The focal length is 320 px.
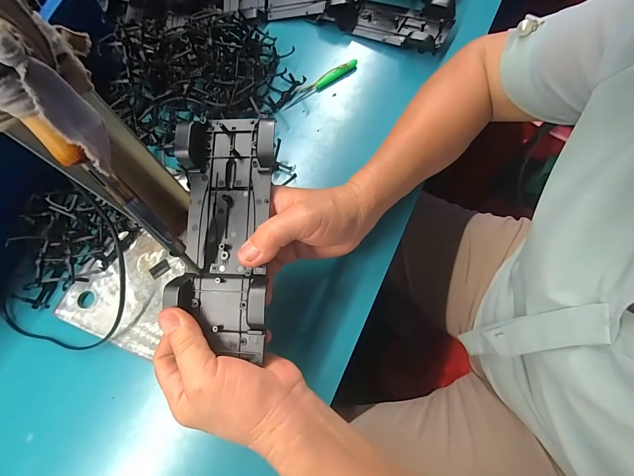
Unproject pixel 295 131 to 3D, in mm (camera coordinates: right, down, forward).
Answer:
(-27, -133, 397)

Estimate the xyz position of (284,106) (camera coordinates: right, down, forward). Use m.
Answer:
(-0.041, -0.169, 0.409)

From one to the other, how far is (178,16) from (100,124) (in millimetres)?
380

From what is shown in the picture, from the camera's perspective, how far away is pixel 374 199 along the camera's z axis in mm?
277

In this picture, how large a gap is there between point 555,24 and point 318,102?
24.2 centimetres

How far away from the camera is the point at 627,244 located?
20.1 cm

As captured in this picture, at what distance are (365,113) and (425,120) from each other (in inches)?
4.86

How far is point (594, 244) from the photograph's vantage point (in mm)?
220

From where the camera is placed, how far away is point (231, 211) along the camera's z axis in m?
0.259

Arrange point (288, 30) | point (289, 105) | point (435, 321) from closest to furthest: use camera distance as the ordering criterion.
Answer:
1. point (289, 105)
2. point (288, 30)
3. point (435, 321)

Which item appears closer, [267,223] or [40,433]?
[267,223]

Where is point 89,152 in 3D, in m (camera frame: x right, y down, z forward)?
(-0.120, -0.045, 0.168)

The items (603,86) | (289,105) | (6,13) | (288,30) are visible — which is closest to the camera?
(6,13)

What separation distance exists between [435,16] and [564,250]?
34.4 cm

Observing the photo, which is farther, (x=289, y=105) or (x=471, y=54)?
(x=289, y=105)

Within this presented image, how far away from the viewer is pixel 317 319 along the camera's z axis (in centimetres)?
31.1

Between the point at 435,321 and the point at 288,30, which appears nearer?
the point at 288,30

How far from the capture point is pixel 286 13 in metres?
0.453

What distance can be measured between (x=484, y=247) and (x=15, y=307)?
583 mm

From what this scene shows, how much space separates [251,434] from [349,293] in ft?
0.508

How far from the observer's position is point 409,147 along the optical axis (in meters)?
0.293

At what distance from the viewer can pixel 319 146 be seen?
386 mm

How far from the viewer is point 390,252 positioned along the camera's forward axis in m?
0.325
